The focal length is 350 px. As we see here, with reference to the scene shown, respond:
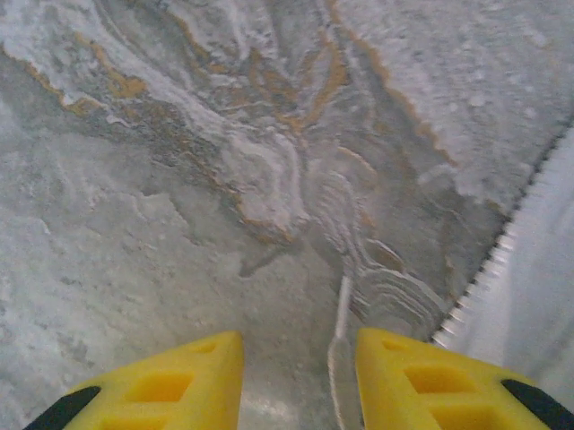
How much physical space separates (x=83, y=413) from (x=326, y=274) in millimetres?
63

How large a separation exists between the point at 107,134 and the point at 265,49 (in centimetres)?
4.2

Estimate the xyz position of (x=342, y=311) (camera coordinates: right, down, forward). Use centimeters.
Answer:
(1.5, 2.8, 10.3)

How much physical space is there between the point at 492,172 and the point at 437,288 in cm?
4.2

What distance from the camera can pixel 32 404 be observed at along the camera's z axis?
3.17 inches

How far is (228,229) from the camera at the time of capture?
0.292 feet

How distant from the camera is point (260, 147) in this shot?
8.8 cm

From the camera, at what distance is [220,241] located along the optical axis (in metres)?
0.089

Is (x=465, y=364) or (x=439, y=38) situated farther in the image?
(x=439, y=38)

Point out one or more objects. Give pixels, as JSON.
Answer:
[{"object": "thin lace strand", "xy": [342, 309]}]

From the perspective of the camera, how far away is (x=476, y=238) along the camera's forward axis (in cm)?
11.6

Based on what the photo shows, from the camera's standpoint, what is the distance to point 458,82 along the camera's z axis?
10.4 cm

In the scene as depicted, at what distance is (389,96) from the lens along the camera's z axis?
0.097 m

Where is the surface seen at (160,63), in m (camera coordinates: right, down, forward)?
(-0.029, -0.034, 0.078)

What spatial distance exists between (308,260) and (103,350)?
56 millimetres

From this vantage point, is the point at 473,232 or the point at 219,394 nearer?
the point at 219,394

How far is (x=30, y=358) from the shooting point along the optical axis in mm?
79

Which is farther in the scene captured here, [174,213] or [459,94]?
[459,94]
